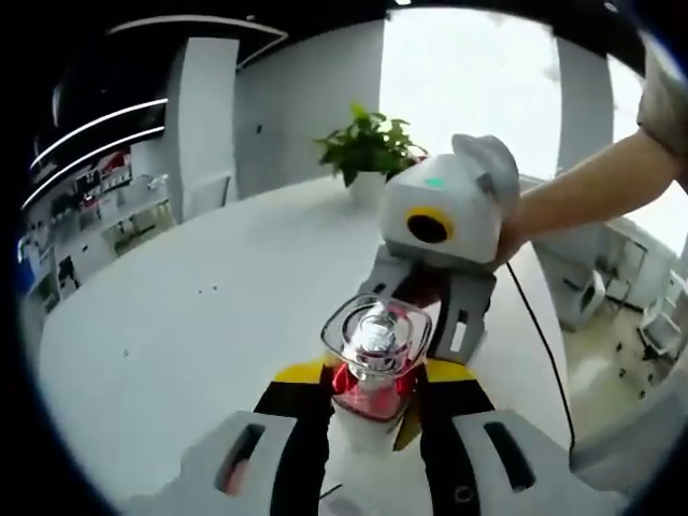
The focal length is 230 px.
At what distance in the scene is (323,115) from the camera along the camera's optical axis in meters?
2.124

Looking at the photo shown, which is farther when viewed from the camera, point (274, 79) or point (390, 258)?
point (274, 79)

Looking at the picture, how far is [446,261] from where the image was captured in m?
0.159

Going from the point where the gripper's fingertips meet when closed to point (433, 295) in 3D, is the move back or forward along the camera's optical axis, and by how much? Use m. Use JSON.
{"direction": "forward", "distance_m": 0.062}

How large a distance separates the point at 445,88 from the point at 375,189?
66.71 inches

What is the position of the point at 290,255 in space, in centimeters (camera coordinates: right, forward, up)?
(-16.8, 49.0, 2.0)

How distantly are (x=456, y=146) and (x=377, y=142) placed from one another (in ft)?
2.233

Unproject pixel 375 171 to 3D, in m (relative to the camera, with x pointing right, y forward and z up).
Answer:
(0.033, 0.726, 0.314)

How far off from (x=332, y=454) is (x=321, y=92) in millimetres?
2828

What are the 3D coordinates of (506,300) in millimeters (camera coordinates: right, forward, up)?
(266, 367, -68)

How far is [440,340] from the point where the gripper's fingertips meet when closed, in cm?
5.2

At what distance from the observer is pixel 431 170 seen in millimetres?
115

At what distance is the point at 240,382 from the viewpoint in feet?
0.713

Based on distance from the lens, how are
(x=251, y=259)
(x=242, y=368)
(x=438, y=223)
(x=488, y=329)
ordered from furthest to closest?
(x=251, y=259), (x=488, y=329), (x=242, y=368), (x=438, y=223)

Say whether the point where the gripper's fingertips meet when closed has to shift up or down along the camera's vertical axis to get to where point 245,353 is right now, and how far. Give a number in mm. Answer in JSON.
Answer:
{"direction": "down", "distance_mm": 68}

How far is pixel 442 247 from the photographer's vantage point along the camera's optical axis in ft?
0.448

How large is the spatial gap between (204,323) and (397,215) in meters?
0.344

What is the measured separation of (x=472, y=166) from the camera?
11.3cm

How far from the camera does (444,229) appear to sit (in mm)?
123

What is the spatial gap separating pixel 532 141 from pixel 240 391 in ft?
7.641

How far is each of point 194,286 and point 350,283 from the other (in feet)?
1.080

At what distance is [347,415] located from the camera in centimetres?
10.0

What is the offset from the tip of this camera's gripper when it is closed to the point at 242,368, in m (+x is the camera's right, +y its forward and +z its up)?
(-0.153, 0.111, -0.081)

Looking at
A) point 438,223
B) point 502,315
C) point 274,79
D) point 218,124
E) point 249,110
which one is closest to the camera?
point 438,223

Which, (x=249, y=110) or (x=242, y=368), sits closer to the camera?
(x=242, y=368)

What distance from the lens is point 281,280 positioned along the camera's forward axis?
40.6 cm

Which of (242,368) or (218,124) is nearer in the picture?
(242,368)
